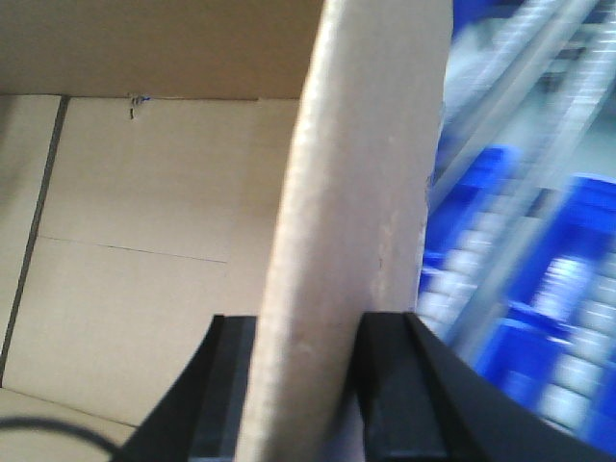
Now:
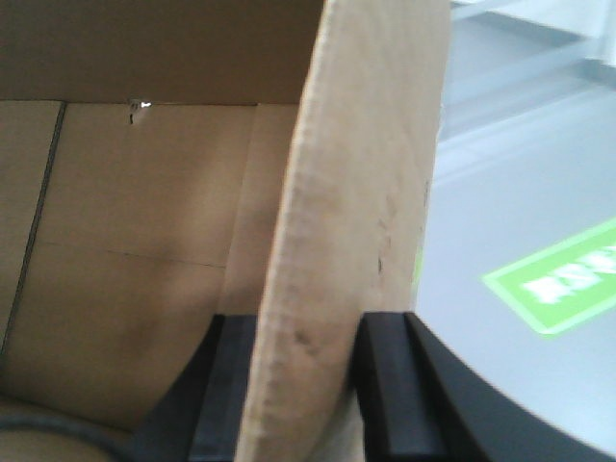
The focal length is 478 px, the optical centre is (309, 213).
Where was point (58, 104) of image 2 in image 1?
[58, 98]
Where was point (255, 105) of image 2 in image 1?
[256, 100]
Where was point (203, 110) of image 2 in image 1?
[203, 108]
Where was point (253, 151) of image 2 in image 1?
[253, 149]
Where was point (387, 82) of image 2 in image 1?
[388, 76]
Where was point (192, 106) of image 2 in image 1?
[193, 104]
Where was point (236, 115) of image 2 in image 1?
[236, 114]
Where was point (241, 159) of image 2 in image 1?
[241, 157]
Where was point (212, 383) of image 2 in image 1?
on the gripper
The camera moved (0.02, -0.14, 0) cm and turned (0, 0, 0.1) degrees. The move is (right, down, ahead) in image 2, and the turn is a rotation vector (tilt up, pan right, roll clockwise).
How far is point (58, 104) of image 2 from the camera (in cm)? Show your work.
In image 1: (58, 98)
Lens distortion: small
Without the rotation = (58, 98) rotated by (0, 0, -0.1) degrees = (58, 98)
Shift in y = 98 - 104 = -6 px, too small to triangulate
Depth by eye ≈ 42.2 cm
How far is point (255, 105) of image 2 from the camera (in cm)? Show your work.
In image 1: (256, 100)
Lens distortion: small
Without the rotation = (256, 100) rotated by (0, 0, -0.1) degrees = (256, 100)
Shift in y = 100 - 105 = -5 px, too small to triangulate
Depth by eye ≈ 36.7 cm
